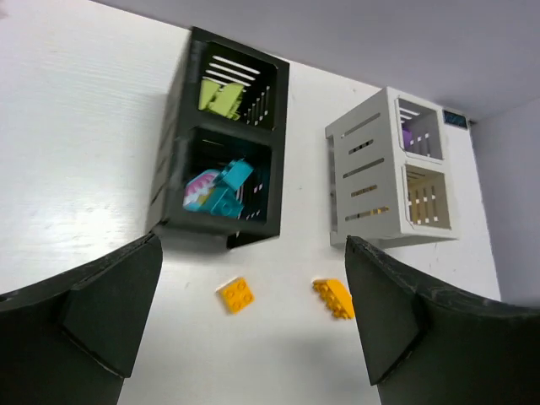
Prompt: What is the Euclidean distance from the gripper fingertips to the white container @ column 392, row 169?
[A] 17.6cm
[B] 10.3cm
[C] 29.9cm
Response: C

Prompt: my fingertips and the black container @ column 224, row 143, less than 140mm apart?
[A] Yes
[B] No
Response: B

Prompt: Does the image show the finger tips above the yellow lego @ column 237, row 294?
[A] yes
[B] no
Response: A

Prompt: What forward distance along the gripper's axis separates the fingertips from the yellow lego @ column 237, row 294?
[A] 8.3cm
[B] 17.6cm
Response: A

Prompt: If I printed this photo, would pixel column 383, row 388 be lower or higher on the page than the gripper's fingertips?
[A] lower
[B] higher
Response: A

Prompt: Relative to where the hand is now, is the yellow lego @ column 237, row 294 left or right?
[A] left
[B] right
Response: A

